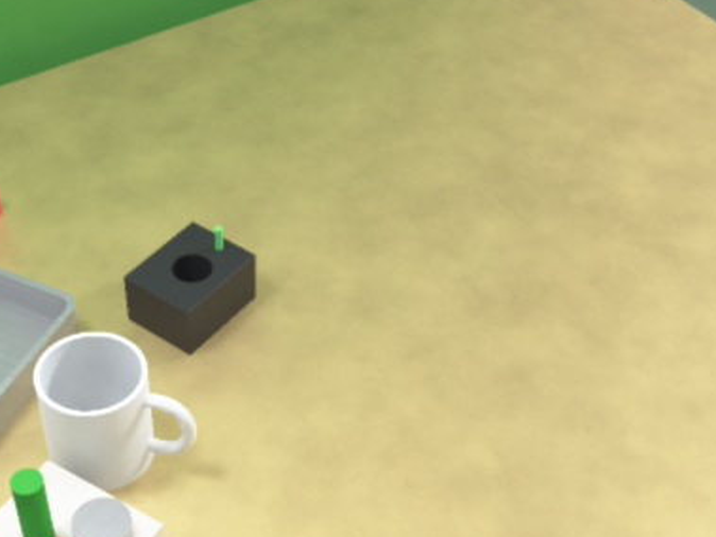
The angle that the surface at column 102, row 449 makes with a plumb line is 0 deg.
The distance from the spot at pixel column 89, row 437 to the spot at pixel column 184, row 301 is 6.2in.
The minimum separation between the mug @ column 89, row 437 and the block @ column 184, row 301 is 3.0in.
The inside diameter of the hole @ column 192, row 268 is 1.3in.
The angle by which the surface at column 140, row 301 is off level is 90 deg.
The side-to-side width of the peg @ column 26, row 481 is 0.9in.
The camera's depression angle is 43 deg.
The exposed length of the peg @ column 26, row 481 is 2.5in.
